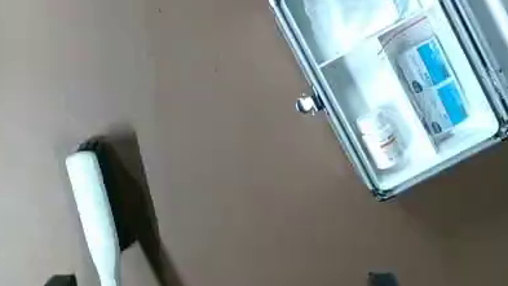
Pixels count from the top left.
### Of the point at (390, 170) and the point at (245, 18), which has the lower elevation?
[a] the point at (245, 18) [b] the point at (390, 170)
a

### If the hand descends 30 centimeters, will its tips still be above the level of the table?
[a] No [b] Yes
b

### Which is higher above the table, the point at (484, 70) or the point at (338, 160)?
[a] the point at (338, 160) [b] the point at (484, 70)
b

